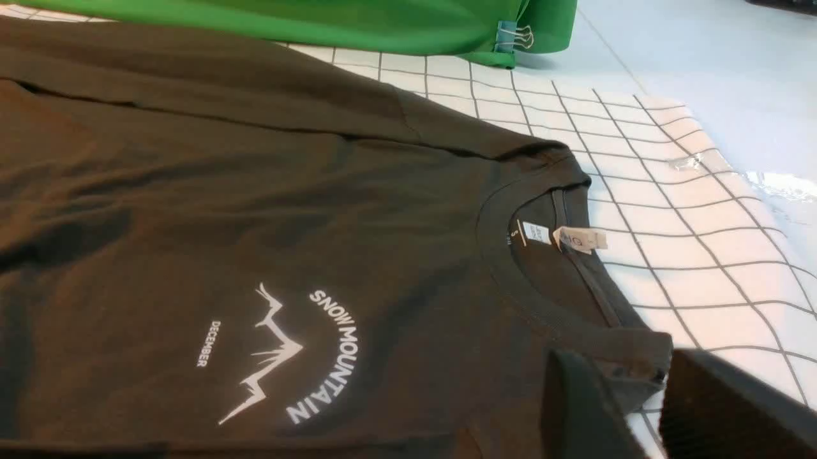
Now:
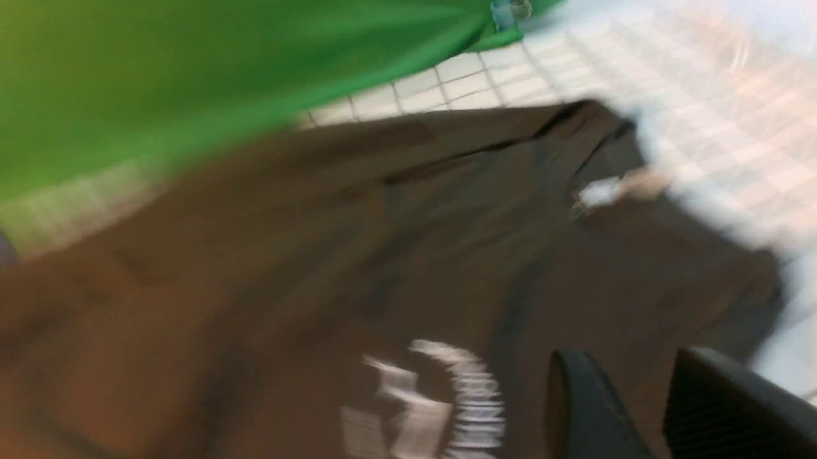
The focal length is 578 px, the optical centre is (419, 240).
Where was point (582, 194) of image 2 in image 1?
[524, 225]
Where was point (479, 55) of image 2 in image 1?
[469, 64]
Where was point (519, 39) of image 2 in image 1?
[509, 68]
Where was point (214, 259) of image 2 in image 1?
[134, 139]
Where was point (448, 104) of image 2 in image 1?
[427, 95]
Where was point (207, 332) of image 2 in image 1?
[97, 206]
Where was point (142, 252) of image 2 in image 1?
[56, 101]
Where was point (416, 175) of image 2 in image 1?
[374, 144]
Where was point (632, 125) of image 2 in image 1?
[588, 181]
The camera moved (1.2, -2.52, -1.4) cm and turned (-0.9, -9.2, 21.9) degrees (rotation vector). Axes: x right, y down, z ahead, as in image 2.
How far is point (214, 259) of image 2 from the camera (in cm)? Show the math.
Match in image 1: (134, 139)
Lens distortion: small
With the camera's turn undone = (134, 139) rotated by (0.9, 9.2, -21.9) degrees = (222, 226)
Shift in y = 226 - 259 = -33 px
Pixels from centre = 226 - 240 = -14 px
Depth = (focal length * move down - pixels from centre * move ahead) / shift = (578 * (-2.52) - (-14) * (-1.4)) / (-33) = (-1456.56 - 19.6) / (-33) = -1476.16 / (-33) = 44.7 cm
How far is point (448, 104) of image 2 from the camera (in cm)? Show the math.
Match in image 1: (427, 95)
Lens distortion: small
With the camera's turn undone = (427, 95) rotated by (0.9, 9.2, -21.9) degrees = (461, 74)
Shift in y = 74 - 104 = -30 px
Pixels from centre = 74 - 240 = -166 px
Depth = (focal length * move down - pixels from centre * move ahead) / shift = (578 * (-2.52) - (-166) * (-1.4)) / (-30) = (-1456.56 - 232.4) / (-30) = -1688.96 / (-30) = 56.3 cm
